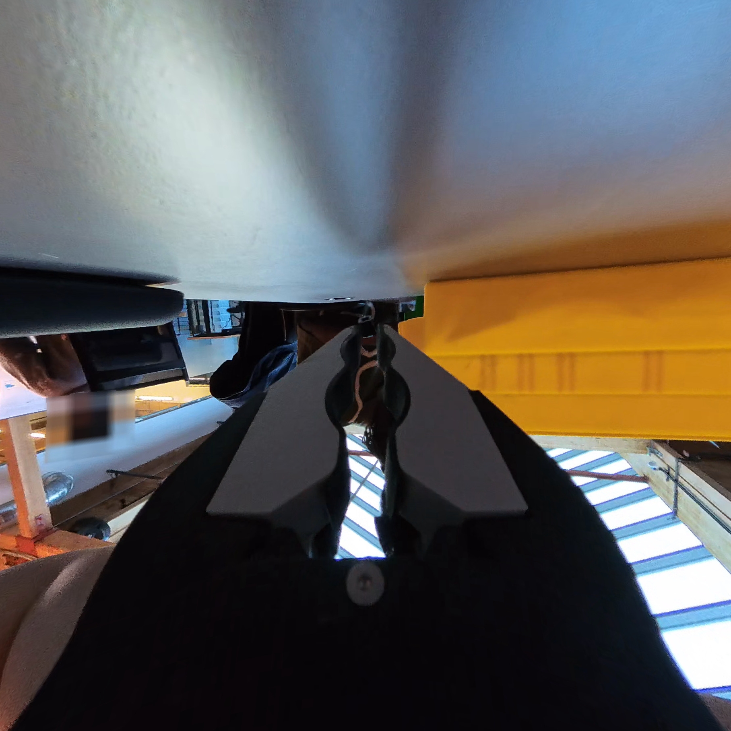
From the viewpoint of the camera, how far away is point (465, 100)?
3.3cm

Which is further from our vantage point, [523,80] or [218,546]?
[218,546]

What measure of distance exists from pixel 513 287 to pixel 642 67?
7.55 inches

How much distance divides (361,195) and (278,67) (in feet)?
0.104

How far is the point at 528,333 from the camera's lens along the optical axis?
20.6 cm

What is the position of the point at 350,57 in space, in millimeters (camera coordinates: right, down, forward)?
(-1, -26, 27)

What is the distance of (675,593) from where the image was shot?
4.091 m

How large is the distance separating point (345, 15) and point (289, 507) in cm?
7.0

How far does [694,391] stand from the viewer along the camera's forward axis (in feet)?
0.607

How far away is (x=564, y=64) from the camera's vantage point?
2.8 centimetres

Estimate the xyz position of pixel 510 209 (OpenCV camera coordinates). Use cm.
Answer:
(3.2, -3.5, 7.1)

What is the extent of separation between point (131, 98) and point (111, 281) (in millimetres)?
128

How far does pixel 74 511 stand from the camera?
12.654 feet

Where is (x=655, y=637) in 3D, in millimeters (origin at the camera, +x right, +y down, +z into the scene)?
(43, 40, 48)

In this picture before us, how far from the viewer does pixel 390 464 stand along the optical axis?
2.96 inches

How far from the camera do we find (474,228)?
0.278 feet

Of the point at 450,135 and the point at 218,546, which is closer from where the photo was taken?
the point at 450,135

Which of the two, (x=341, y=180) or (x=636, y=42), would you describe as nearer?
(x=636, y=42)

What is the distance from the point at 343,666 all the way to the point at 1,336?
141 mm

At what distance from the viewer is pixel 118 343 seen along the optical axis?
1.404m
